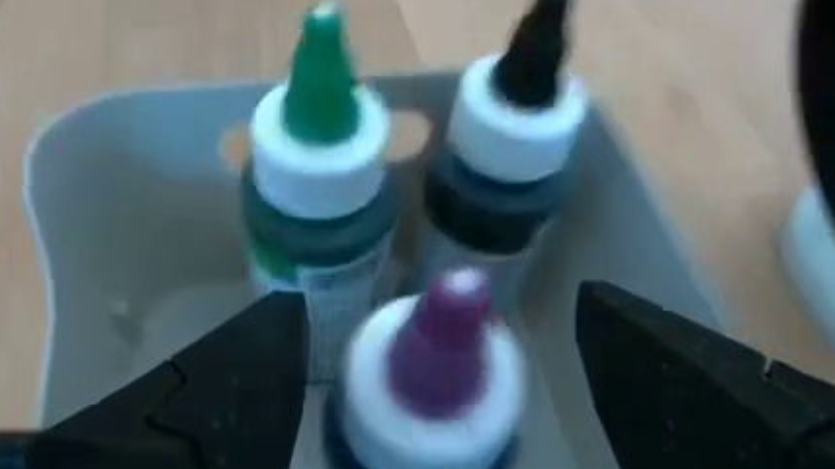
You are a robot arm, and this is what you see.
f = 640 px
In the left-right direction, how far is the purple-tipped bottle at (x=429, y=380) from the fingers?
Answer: left 0.4 centimetres
